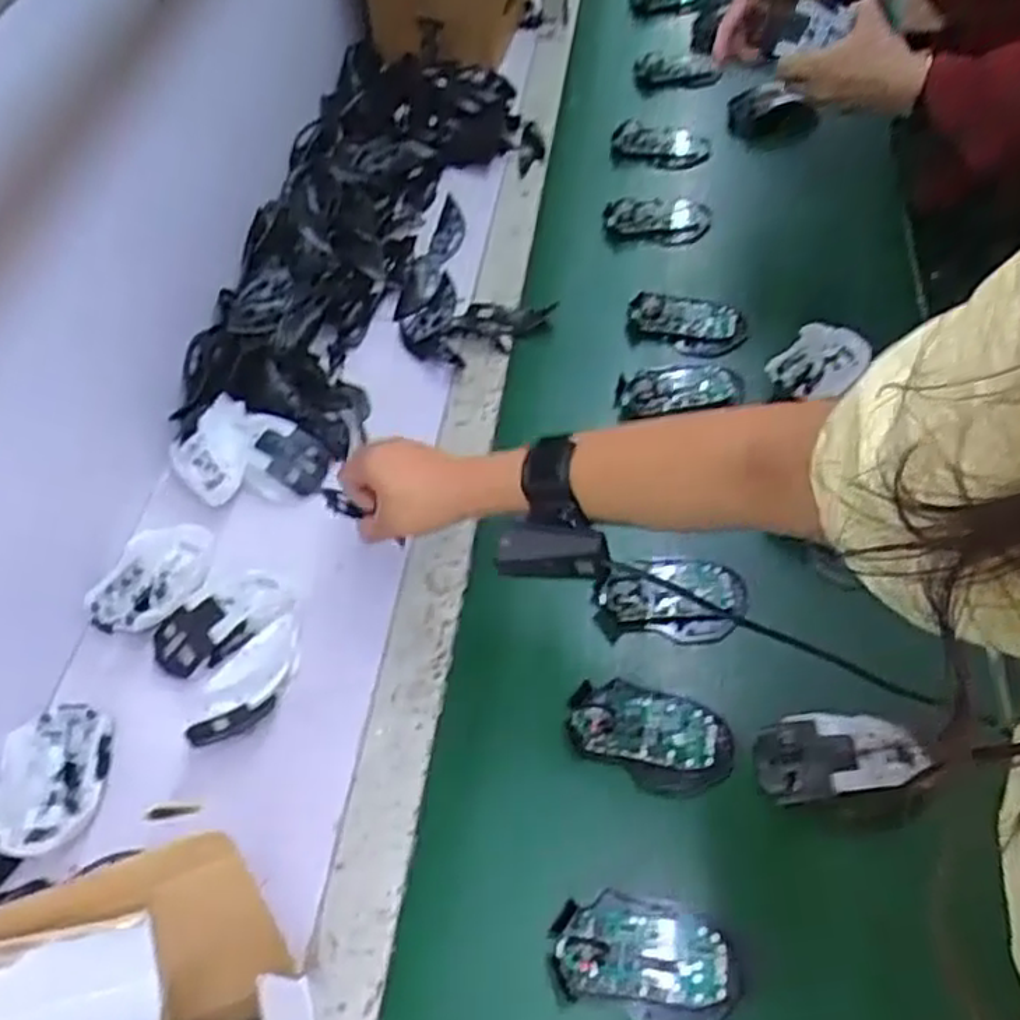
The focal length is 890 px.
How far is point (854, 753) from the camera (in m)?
0.59
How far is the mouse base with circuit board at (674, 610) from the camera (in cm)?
69.6
